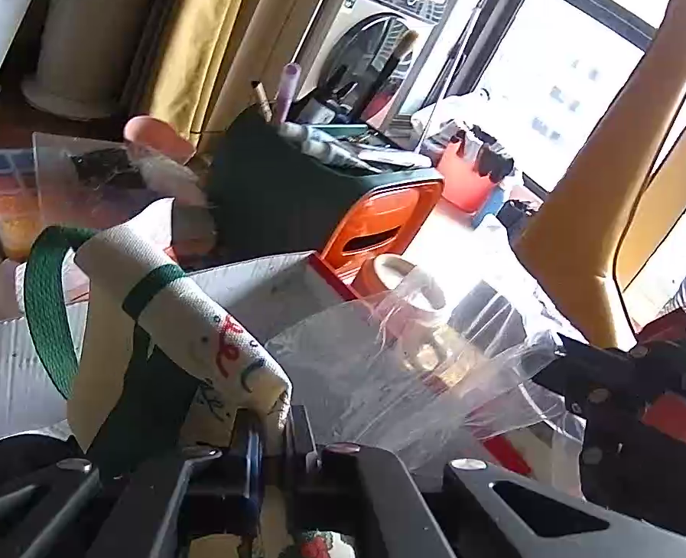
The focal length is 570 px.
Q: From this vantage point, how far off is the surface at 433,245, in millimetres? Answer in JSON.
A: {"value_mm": 2158}
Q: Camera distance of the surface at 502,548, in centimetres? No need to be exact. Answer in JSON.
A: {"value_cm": 7}
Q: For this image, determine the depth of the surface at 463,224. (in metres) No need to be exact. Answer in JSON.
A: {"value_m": 2.48}
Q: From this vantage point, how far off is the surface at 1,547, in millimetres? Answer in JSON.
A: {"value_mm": 56}
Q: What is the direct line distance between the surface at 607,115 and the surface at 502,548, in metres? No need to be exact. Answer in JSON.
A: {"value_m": 0.98}
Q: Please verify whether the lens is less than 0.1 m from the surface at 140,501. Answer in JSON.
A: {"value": true}
